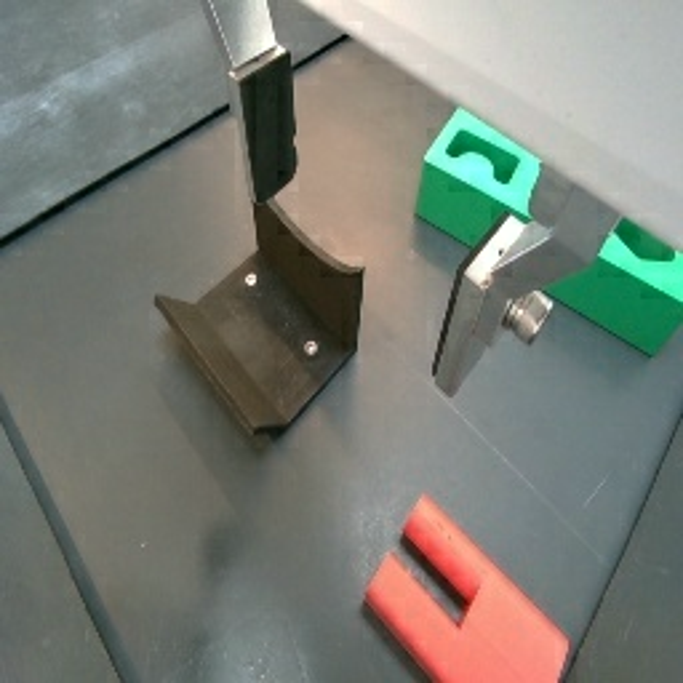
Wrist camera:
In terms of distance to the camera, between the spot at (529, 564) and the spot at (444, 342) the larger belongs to the spot at (529, 564).
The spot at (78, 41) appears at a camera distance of 410 mm.
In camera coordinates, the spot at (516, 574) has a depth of 268 mm.
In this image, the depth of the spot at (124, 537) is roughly 272 mm.
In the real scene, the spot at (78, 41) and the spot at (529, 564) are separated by 526 mm, point to point.
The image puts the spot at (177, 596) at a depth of 258 mm.
